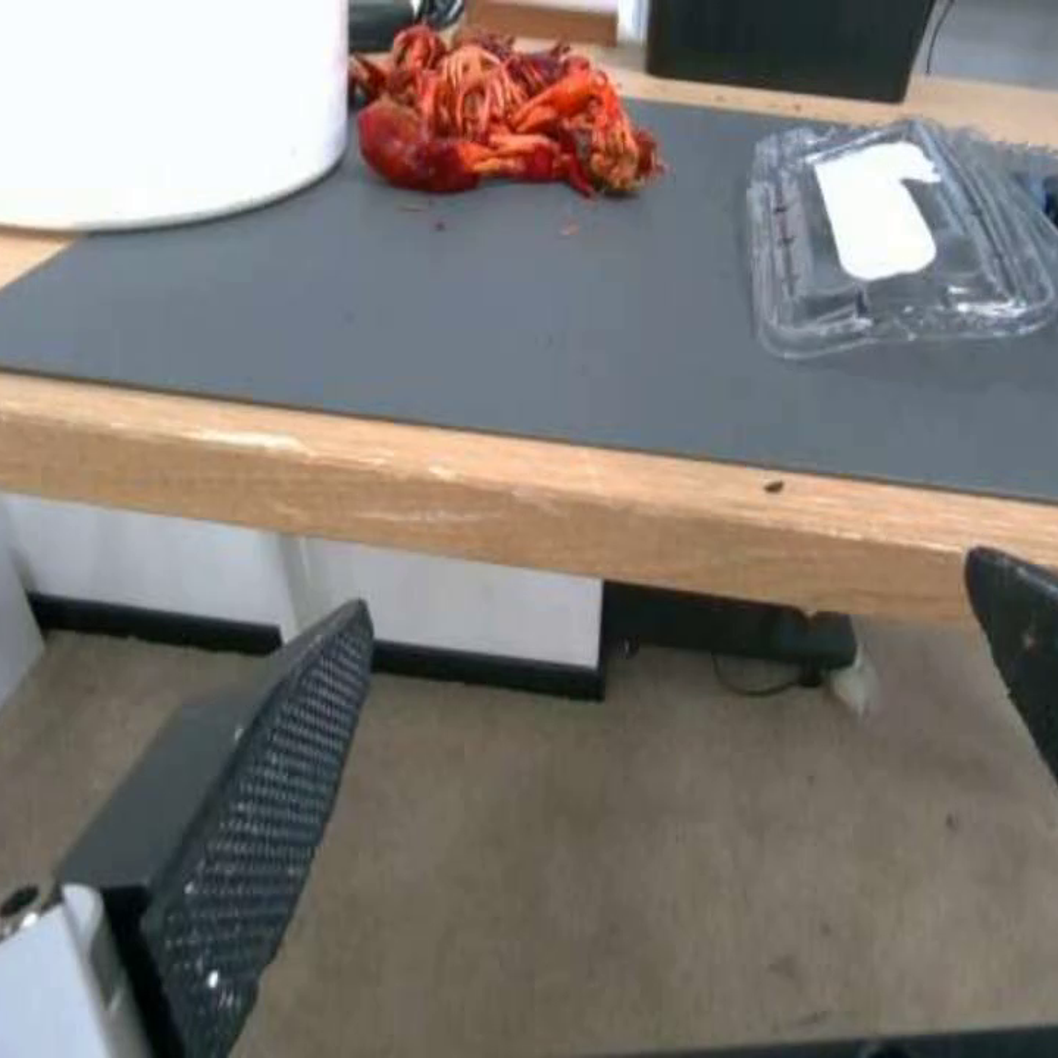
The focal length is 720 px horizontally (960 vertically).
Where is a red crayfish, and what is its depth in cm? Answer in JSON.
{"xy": [504, 109], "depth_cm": 39.6}
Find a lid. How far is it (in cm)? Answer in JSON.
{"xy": [901, 235], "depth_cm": 28.5}
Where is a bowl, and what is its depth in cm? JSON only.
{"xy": [122, 102], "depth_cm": 26.2}
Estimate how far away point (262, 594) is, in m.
1.15
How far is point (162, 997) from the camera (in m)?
0.07
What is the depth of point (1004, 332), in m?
0.28
